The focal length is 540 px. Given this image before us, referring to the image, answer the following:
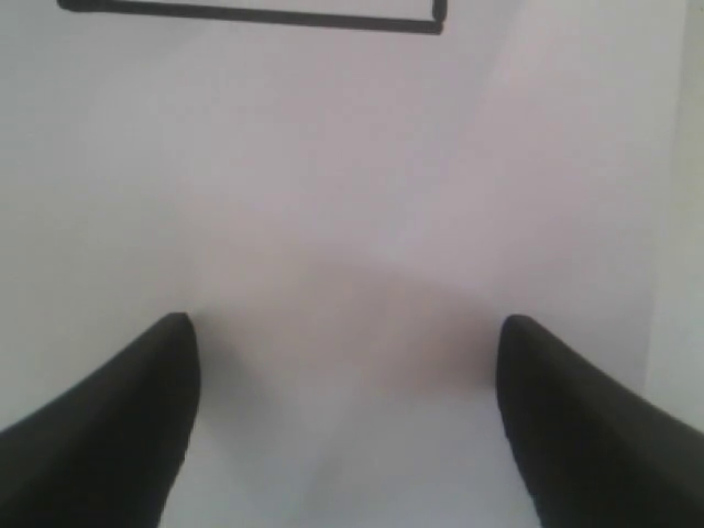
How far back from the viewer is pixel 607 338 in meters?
0.128

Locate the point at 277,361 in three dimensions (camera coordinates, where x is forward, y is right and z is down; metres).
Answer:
(0.125, -0.017, 0.028)

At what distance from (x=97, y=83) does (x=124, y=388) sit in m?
0.070

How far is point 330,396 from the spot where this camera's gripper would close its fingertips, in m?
0.008

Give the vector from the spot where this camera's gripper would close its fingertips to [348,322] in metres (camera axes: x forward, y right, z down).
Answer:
(0.005, 0.000, -0.013)

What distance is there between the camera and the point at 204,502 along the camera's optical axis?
0.124 meters

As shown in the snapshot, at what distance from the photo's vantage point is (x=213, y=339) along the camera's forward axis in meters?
0.124

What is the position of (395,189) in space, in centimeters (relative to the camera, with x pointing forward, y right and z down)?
(12.4, 1.0, -1.2)

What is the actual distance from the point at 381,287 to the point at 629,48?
7.9 centimetres

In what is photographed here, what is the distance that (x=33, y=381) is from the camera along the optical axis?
0.121 m

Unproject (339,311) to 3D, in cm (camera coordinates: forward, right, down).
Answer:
(12.5, -0.3, 1.6)

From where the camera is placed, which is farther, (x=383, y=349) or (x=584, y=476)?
(x=383, y=349)

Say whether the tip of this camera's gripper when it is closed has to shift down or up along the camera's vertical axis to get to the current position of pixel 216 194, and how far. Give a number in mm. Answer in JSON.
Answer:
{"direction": "up", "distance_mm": 42}

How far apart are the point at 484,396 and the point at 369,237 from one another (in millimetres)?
46

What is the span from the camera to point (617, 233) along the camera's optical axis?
12.7 centimetres

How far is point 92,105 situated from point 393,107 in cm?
6.6

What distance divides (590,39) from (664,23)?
0.058ft

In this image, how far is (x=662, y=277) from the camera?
0.128m

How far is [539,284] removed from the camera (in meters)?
0.127

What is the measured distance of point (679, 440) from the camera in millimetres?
77

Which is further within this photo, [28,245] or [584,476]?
[28,245]

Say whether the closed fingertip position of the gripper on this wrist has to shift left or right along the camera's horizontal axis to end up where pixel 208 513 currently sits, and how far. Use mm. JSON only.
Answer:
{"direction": "left", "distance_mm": 32}

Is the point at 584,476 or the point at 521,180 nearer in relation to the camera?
the point at 584,476

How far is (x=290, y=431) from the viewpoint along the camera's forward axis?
126mm

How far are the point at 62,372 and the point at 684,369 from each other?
0.471ft
